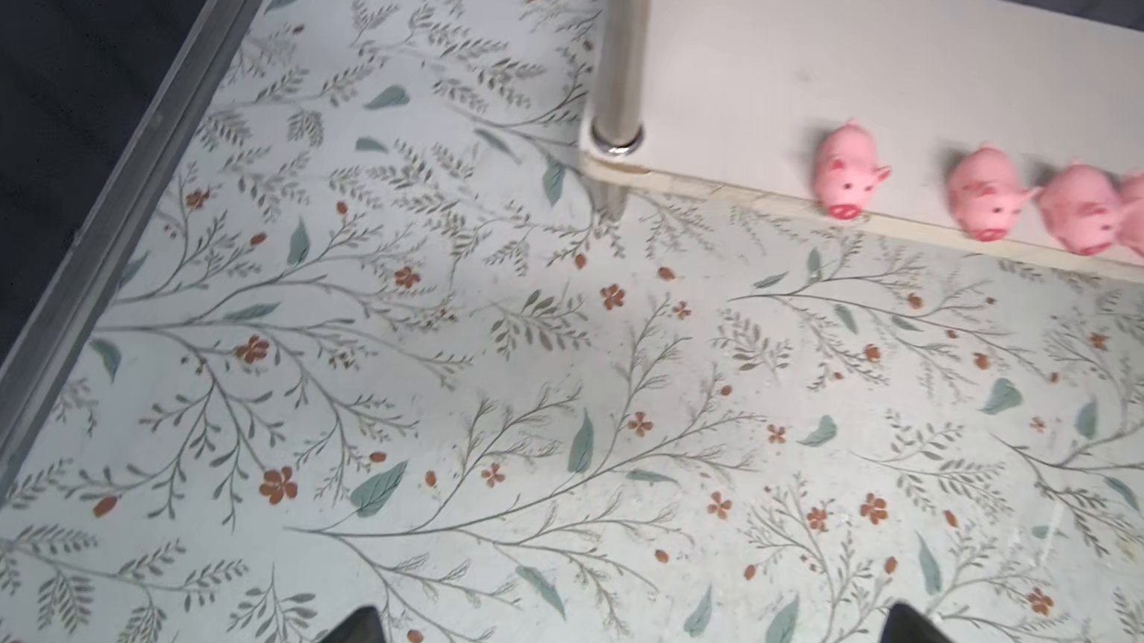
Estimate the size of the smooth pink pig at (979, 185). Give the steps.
True size ≈ 4.4 cm
Opposite edges: (963, 161), (1009, 230)
Size in the image = √((1009 − 963)² + (230 − 161)²) = 83 px
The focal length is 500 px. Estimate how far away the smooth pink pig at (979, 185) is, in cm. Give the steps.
Depth = focal length × true size / size in the image = 500 × 4.4 / 83 = 26.5 cm
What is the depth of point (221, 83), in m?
0.340
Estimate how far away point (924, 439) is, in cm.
31.4
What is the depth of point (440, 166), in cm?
33.9
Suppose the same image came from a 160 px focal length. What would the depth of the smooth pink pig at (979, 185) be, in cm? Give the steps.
Depth = focal length × true size / size in the image = 160 × 4.4 / 83 = 8.5 cm
